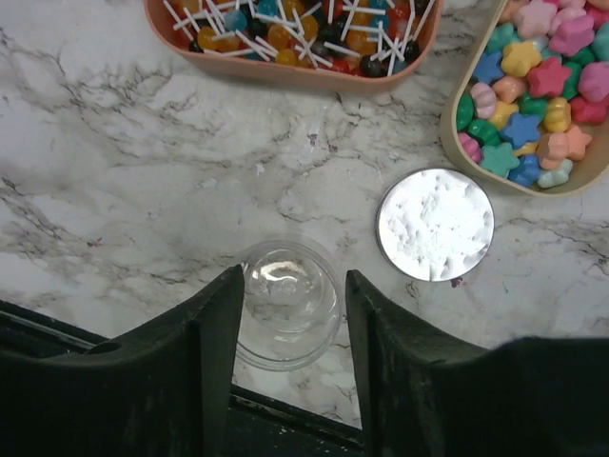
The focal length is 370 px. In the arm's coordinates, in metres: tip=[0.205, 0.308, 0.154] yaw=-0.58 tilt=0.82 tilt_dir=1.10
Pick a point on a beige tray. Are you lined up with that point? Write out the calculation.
Beige tray: at (586, 171)
Where the gripper would land, going straight down: (322, 245)
Offset right in the picture ≈ 0.173 m
Offset up in the picture ≈ 0.049 m
Picture right, in the arm's axes = (cos(yaw), sin(yaw)) = (cos(-0.58), sin(-0.58)) = (0.836, -0.548)
Picture up, in the arm's axes = (-sin(yaw), cos(yaw)) = (0.548, 0.836)
Move = offset right · picture right + offset up · picture up = 0.173 · (0.836, -0.548) + 0.049 · (0.548, 0.836) = (0.171, -0.054) m
Goal = tip + move = (0.205, 0.308) + (0.171, -0.054) = (0.376, 0.254) m
Distance to move = √(0.171² + (-0.054)²) = 0.179 m
Lined up (within 0.02 m)? 0.179 ≥ 0.02, so no
